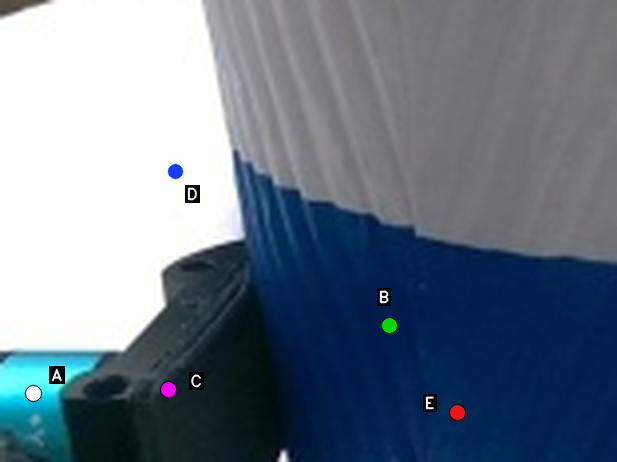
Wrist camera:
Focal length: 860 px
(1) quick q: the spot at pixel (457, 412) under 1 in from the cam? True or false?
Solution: False
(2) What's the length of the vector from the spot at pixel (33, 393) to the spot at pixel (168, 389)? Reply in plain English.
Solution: Straight line: 0.5 in.
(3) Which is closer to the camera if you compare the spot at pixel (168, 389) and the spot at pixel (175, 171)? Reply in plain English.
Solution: Closer: the spot at pixel (168, 389)
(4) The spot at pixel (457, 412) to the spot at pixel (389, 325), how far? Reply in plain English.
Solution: Just about 0.3 in.
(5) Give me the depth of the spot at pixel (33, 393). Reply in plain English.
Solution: It's 3.1 in away.
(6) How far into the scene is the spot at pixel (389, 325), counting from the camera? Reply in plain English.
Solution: Around 2.5 in.
